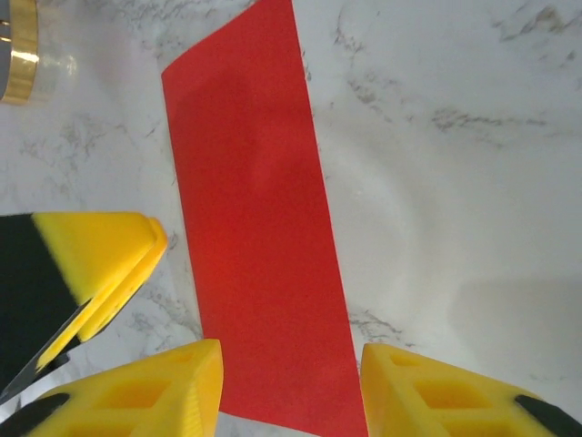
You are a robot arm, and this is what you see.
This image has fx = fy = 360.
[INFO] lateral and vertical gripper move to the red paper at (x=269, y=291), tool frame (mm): left: 11; down: 30
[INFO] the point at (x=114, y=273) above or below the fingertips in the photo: above
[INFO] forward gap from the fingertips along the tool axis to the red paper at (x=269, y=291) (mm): 71
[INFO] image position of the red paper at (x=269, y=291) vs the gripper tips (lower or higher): higher
